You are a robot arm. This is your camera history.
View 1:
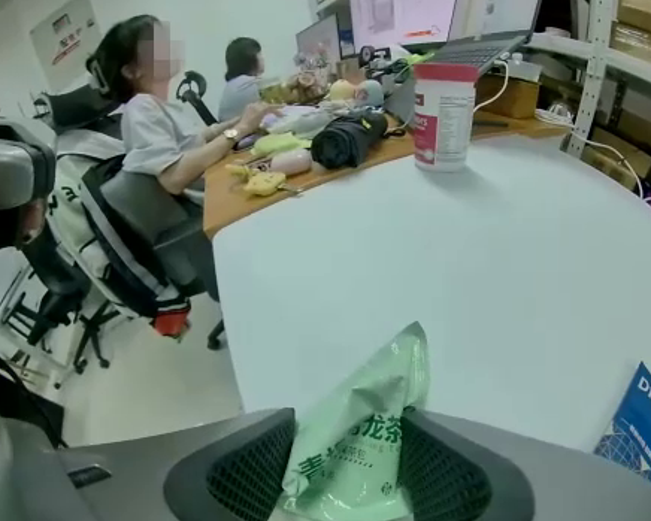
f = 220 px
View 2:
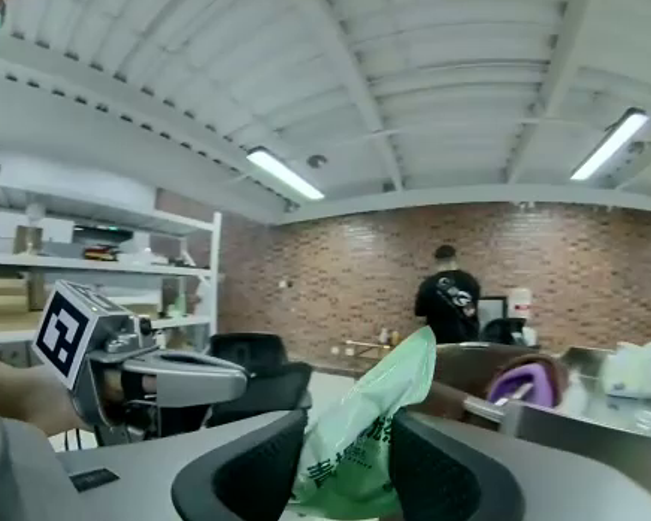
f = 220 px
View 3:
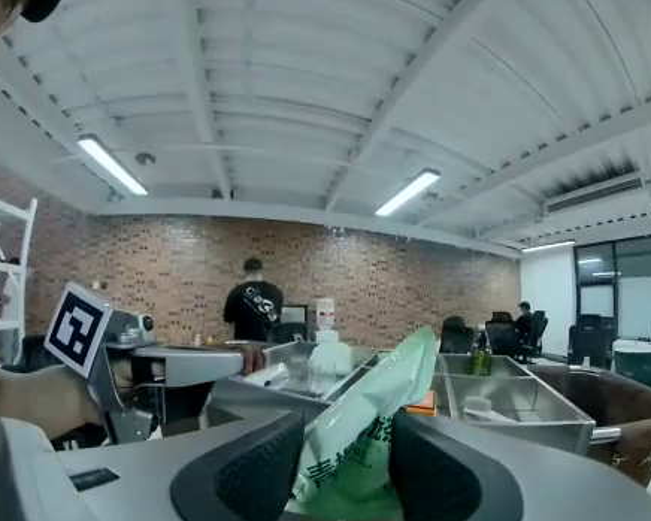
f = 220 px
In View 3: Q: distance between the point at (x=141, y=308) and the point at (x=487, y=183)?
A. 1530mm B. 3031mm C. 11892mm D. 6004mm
D
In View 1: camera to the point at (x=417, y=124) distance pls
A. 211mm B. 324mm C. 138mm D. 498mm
A
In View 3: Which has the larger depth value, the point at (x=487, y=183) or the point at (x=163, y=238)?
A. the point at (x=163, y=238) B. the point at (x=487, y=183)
A
